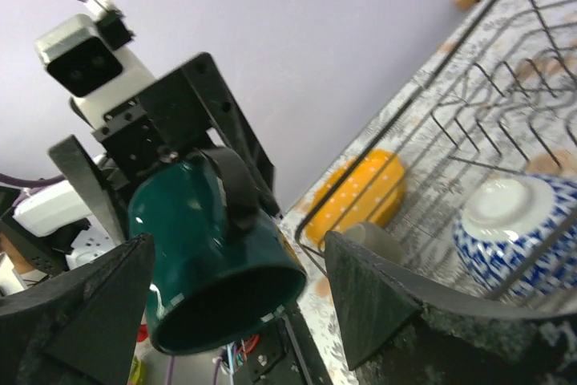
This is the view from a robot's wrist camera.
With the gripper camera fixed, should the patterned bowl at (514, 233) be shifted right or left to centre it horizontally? Left
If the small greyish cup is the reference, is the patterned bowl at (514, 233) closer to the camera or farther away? Closer
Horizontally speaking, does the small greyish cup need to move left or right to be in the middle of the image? Left
